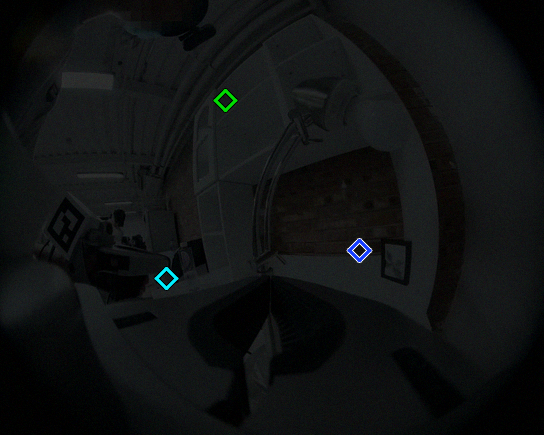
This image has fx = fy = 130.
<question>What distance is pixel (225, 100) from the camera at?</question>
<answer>0.639 m.</answer>
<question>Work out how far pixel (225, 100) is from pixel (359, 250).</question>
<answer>1.138 m.</answer>
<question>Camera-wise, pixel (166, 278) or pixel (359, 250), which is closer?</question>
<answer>Pixel (359, 250).</answer>
